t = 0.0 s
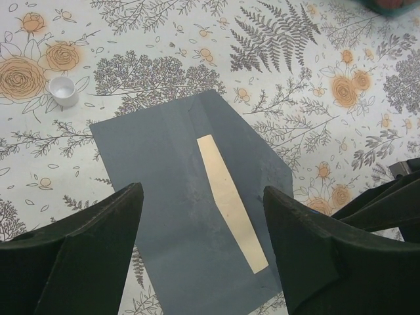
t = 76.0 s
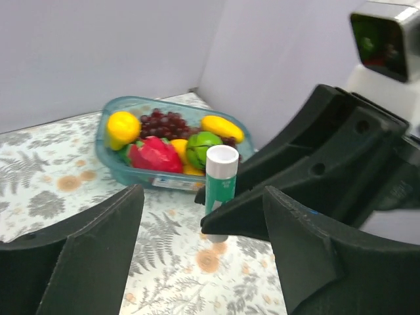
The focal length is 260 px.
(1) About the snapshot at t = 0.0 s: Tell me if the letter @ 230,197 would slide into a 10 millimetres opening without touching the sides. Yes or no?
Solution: no
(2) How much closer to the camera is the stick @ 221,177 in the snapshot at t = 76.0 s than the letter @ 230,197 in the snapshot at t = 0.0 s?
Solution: 106 millimetres
